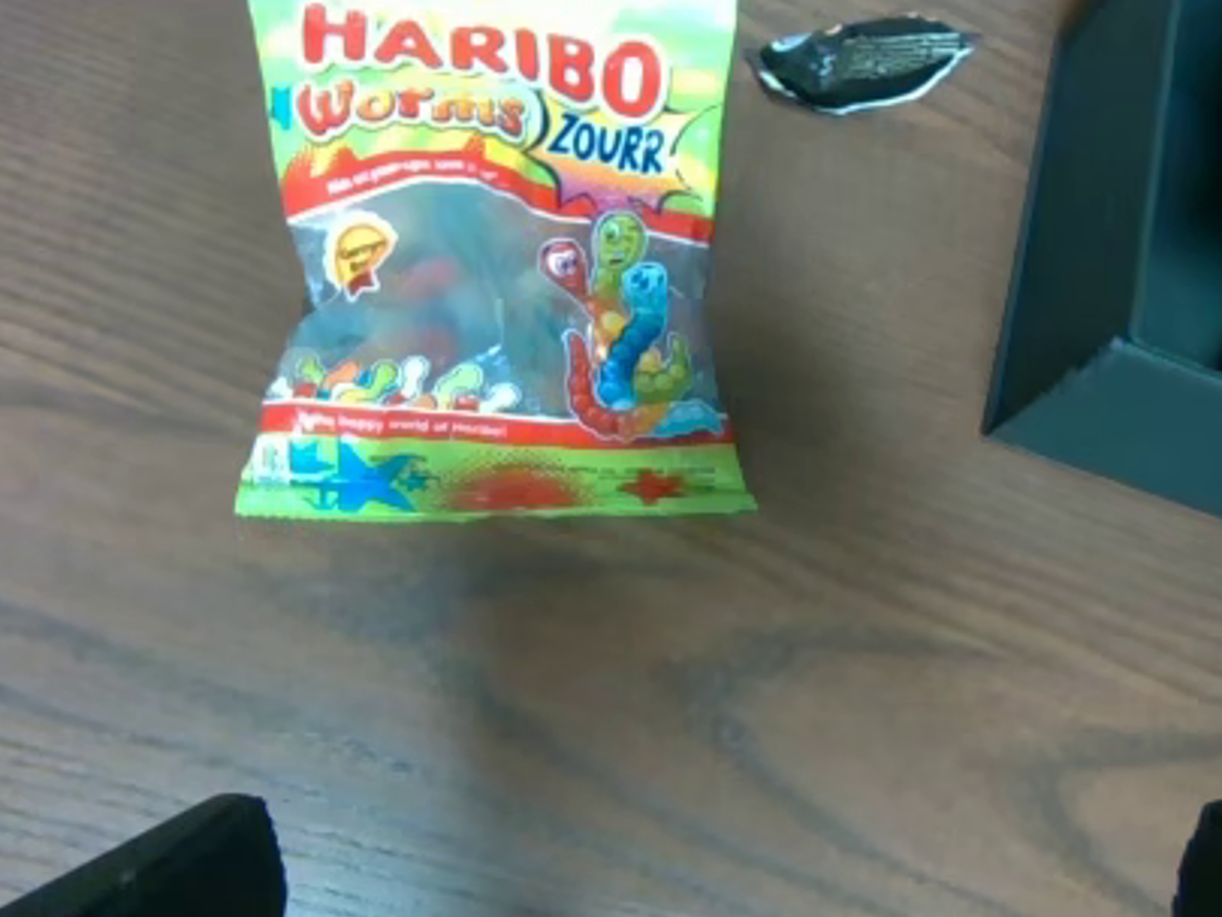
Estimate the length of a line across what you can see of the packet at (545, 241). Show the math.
True size ≈ 12.4 cm
Edges: (294, 241), (707, 241)
Size in pixels = 707 - 294 = 413 px
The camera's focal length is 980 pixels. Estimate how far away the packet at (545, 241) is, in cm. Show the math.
Depth = focal length × true size / size in pixels = 980 × 12.4 / 413 = 29.4 cm
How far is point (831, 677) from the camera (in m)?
0.302
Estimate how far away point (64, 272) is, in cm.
28.6
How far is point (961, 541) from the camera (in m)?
0.323
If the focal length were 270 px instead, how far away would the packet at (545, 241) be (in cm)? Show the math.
Depth = focal length × true size / size in pixels = 270 × 12.4 / 413 = 8.1 cm
